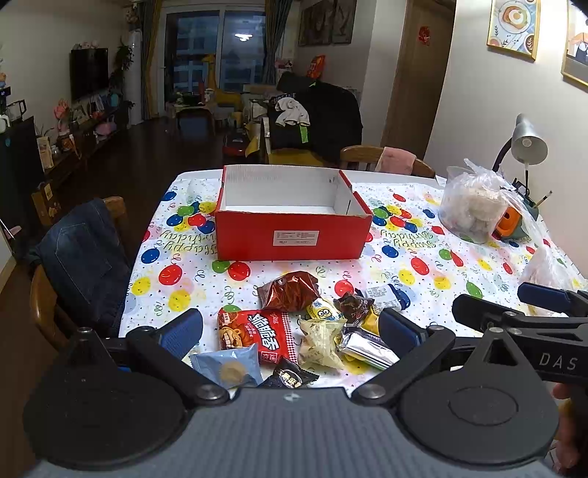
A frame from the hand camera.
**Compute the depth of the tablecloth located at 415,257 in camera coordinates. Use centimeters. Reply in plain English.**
About 57.5 centimetres.

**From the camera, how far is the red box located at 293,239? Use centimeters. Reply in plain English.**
It's roughly 49.5 centimetres from the lens.

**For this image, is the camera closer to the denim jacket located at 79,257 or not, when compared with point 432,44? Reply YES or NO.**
YES

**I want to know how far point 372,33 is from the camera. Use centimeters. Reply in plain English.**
Roughly 176.1 centimetres from the viewpoint.

